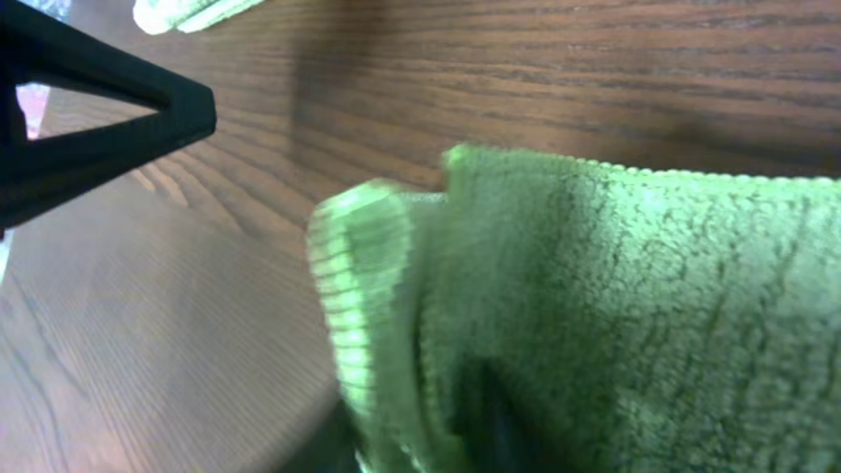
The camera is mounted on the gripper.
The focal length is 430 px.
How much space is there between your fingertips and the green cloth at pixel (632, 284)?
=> About 5.8 centimetres
